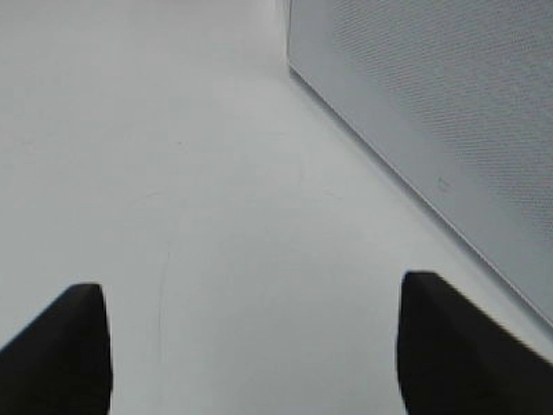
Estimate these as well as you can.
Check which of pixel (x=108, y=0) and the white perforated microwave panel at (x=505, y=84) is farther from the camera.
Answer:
pixel (x=108, y=0)
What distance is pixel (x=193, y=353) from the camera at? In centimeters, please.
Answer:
37.7 cm
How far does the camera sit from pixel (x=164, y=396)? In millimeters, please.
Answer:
361 mm
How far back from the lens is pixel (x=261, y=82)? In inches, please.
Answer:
20.8 in
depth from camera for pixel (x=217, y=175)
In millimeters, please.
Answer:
464 mm
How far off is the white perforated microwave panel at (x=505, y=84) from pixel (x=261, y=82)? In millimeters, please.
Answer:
229 mm
